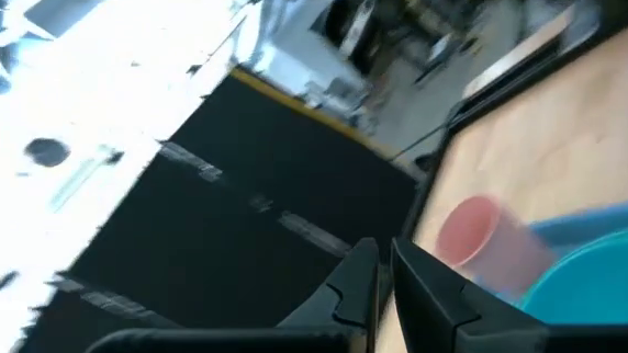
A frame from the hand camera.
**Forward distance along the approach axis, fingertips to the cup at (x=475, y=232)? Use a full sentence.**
Moving straight along its axis, the tool tip reaches the level of the cup at (x=475, y=232) after 214 millimeters.

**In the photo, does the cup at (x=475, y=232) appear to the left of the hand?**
No

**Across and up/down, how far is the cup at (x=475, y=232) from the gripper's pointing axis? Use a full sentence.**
To center the cup at (x=475, y=232) on the tool axis, the gripper moves 115 millimeters to the right and 105 millimeters down.

